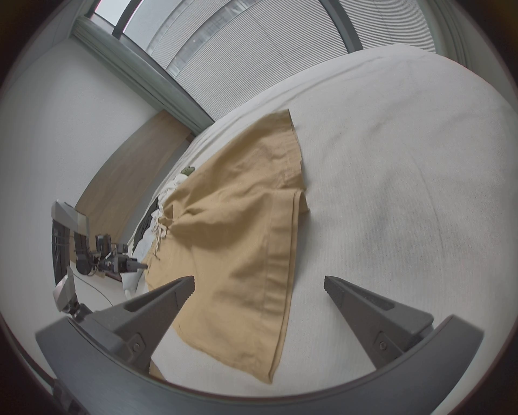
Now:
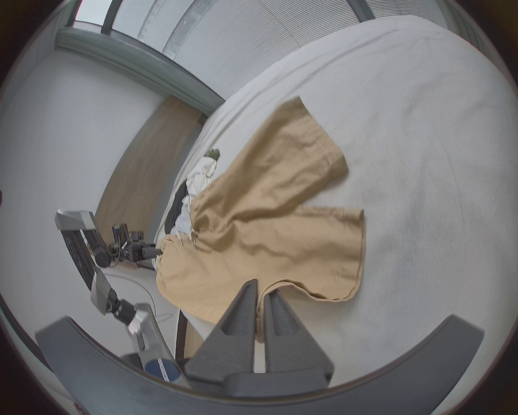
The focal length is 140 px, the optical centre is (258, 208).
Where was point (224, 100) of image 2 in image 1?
[214, 121]
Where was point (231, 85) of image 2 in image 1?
[224, 109]
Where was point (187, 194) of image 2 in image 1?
[157, 208]
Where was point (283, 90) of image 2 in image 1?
[261, 114]
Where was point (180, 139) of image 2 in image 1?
[166, 154]
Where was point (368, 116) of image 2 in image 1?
[332, 134]
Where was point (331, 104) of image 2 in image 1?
[299, 125]
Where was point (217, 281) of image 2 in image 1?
hidden
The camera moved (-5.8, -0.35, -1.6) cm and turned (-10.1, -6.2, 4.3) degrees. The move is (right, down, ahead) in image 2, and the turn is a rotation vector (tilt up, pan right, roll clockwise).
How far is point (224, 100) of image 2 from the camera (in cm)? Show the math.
Same point in image 1: (214, 121)
Lens distortion: too large to triangulate
Depth by eye ≈ 111.9 cm
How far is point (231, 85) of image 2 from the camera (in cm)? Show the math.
Same point in image 1: (224, 109)
Lens distortion: too large to triangulate
Depth by eye ≈ 99.3 cm
